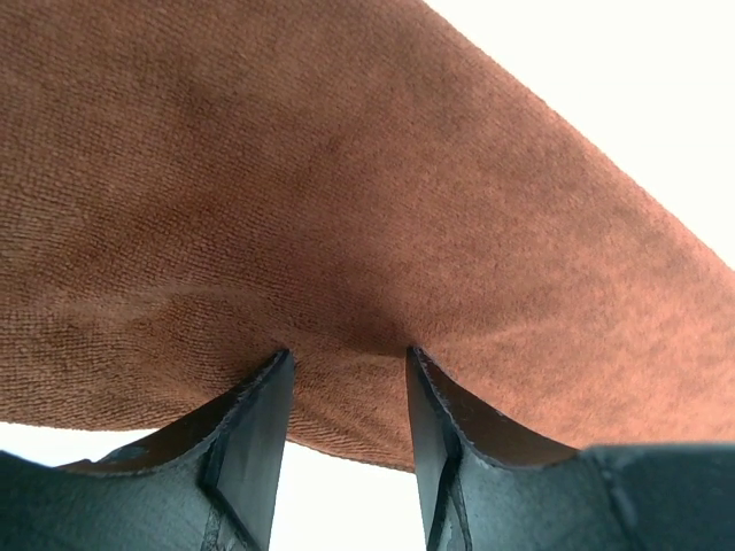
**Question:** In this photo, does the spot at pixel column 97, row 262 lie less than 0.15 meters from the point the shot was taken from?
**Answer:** yes

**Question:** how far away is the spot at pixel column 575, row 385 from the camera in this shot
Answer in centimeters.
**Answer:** 18.3 centimeters

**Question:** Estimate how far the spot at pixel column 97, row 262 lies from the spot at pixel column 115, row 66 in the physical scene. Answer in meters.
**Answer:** 0.046 meters

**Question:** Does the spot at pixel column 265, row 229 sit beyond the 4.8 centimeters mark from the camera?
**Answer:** yes

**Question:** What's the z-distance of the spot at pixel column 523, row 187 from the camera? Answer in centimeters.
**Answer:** 13.1 centimeters

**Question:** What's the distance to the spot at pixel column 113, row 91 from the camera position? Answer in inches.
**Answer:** 3.6 inches

